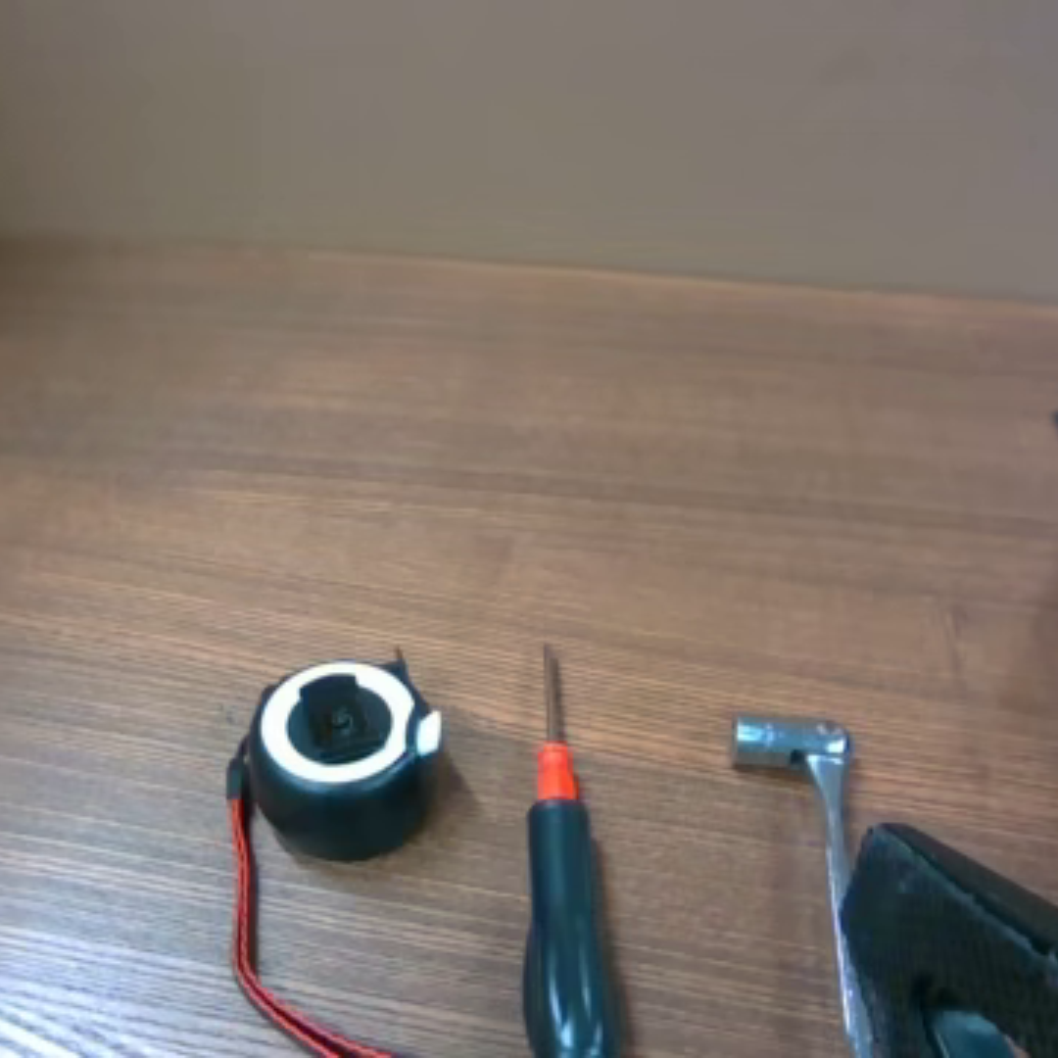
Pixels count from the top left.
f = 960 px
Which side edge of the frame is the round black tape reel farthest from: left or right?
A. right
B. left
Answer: A
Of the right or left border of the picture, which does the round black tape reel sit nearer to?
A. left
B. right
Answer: A
